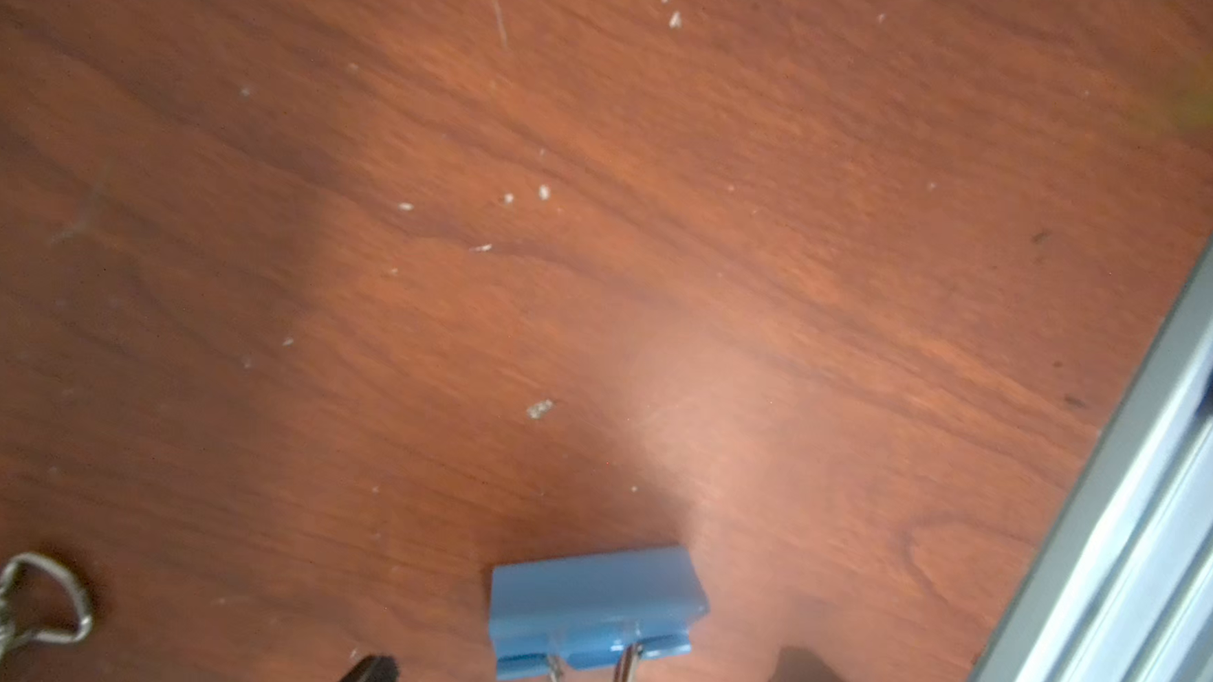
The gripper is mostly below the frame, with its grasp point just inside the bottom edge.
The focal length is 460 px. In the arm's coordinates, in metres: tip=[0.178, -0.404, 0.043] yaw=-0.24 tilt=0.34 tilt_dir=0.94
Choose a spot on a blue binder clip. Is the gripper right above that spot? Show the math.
Blue binder clip: at (595, 601)
Where the gripper would land: (582, 612)
Gap right in the image ≈ 0.003 m
Gap up in the image ≈ 0.001 m
Image right, in the arm's axes = (cos(yaw), sin(yaw)) = (cos(-0.24), sin(-0.24)) = (0.971, -0.238)
Image up, in the arm's axes = (-sin(yaw), cos(yaw)) = (0.238, 0.971)
Move = gap right · image right + gap up · image up = 0.003 · (0.971, -0.238) + 0.001 · (0.238, 0.971) = (0.003, 0.000) m
New position = tip + move = (0.178, -0.404) + (0.003, 0.000) = (0.181, -0.404) m
Length of the move = √(0.003² + 0.000²) = 0.003 m
Lined up (within 0.02 m)? 0.003 < 0.02, so yes
